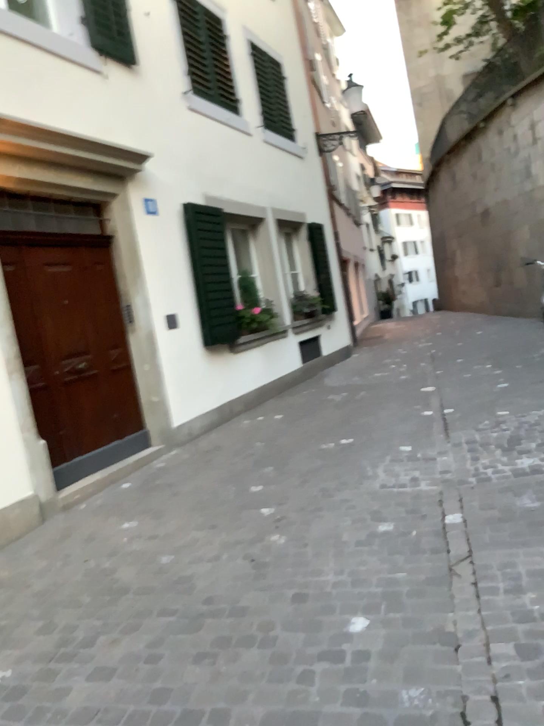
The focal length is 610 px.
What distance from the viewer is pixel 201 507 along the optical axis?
3971 millimetres

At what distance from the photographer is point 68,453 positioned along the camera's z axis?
475cm

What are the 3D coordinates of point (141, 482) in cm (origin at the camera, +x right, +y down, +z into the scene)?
(-98, 97, 462)

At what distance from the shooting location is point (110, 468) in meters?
4.99

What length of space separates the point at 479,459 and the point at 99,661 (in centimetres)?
276

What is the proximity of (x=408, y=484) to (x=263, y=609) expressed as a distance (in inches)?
63.4

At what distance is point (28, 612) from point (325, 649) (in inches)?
58.7

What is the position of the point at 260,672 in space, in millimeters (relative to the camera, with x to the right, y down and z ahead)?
(-36, 1153, 2209)

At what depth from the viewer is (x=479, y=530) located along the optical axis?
310 cm

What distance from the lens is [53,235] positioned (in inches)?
188

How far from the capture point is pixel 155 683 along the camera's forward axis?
2.23 m

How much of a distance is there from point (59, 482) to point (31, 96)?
2.86 metres

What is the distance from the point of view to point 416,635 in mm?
2291

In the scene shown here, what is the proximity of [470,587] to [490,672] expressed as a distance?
55 cm

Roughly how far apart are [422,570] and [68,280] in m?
3.49

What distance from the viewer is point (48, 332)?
4.64 m

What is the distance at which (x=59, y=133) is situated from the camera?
4.45m

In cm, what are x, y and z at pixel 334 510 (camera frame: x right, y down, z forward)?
(38, 94, 366)
